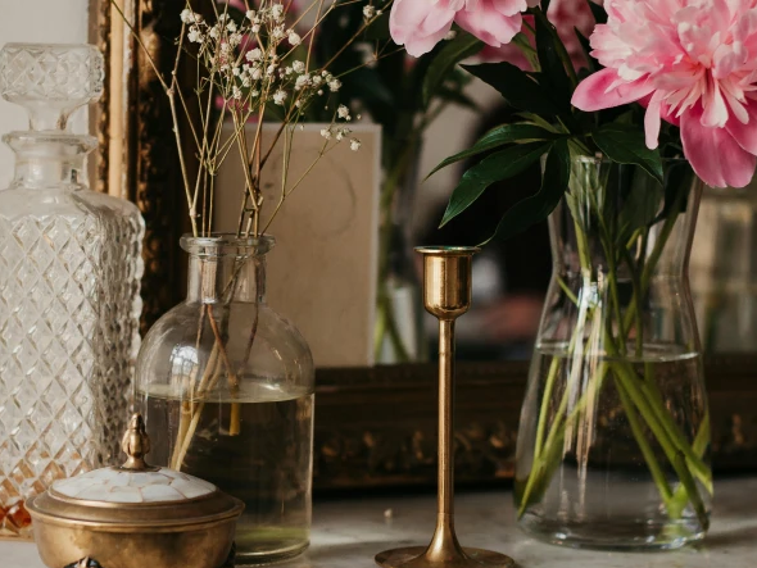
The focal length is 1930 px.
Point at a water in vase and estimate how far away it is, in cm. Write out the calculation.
Position in the image: (615, 449)
Endpoints: (602, 546), (625, 357)
Apparent size = √((625 − 602)² + (546 − 357)²) = 190 px
Physical size ≈ 9.7 cm
Depth = focal length × physical size ÷ apparent size = 1930 × 9.7 ÷ 190 = 98.5 cm
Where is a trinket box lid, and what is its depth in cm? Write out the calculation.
Position in the image: (135, 494)
Endpoints: (35, 496), (243, 504)
Apparent size = √((243 − 35)² + (504 − 496)²) = 208 px
Physical size ≈ 9.2 cm
Depth = focal length × physical size ÷ apparent size = 1930 × 9.2 ÷ 208 = 85.4 cm
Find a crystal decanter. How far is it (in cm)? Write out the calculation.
Position in the image: (37, 305)
Endpoints: (14, 536), (68, 48)
Apparent size = √((68 − 14)² + (536 − 48)²) = 491 px
Physical size ≈ 25.3 cm
Depth = focal length × physical size ÷ apparent size = 1930 × 25.3 ÷ 491 = 99.4 cm
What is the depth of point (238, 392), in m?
0.930
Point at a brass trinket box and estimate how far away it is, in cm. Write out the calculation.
Position in the image: (132, 530)
Endpoints: (35, 535), (235, 522)
Apparent size = √((235 − 35)² + (535 − 522)²) = 200 px
Physical size ≈ 8.8 cm
Depth = focal length × physical size ÷ apparent size = 1930 × 8.8 ÷ 200 = 84.9 cm
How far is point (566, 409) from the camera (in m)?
0.989
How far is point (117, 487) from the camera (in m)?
0.854
